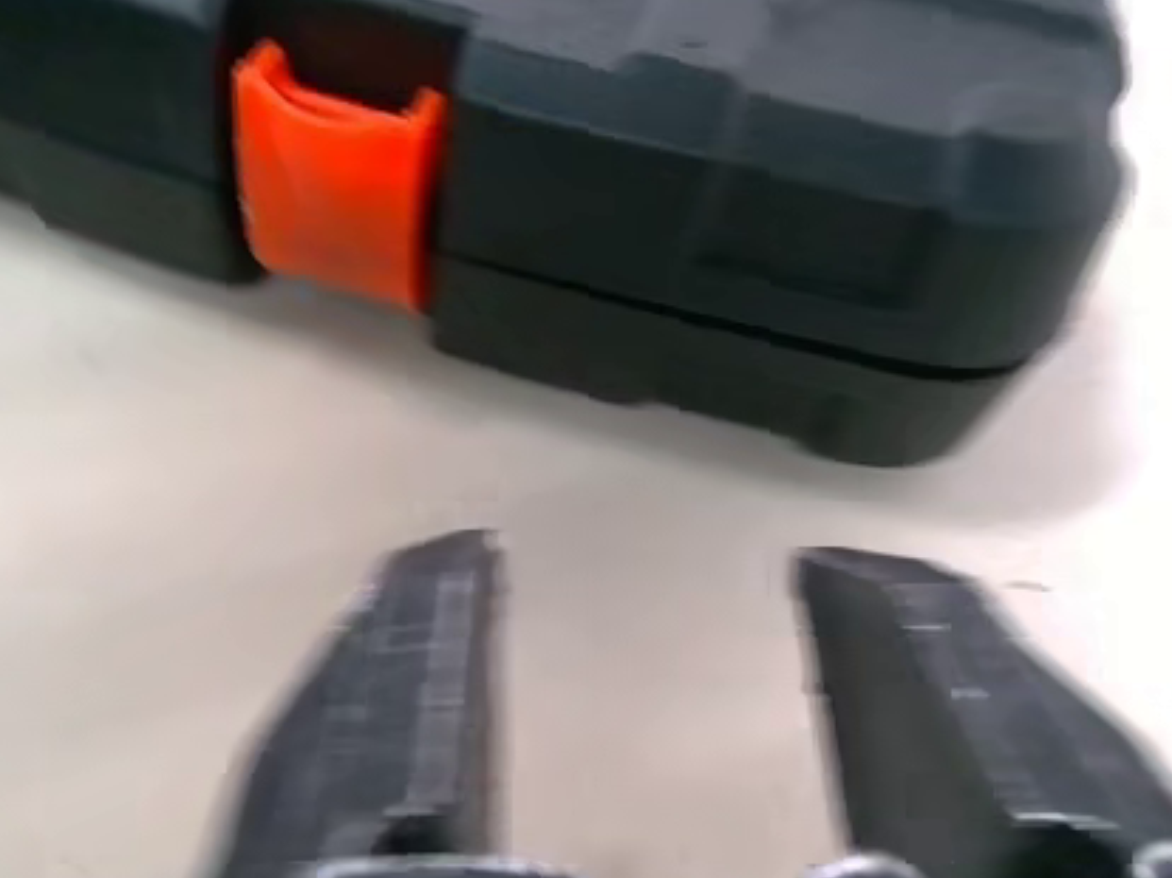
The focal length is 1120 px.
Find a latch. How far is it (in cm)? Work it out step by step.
Position in the image: (338, 177)
Edge pixels: (236, 163), (431, 185)
Size in the image = sqrt((431 - 236)^2 + (185 - 163)^2) = 196 px
Real size: about 3.1 cm
Depth = focal length * real size / size in the image = 1120 * 3.1 / 196 = 17.7 cm
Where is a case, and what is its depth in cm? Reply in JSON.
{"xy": [675, 66], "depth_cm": 15.5}
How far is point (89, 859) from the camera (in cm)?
13.8
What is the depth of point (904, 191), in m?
0.161
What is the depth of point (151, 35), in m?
0.159
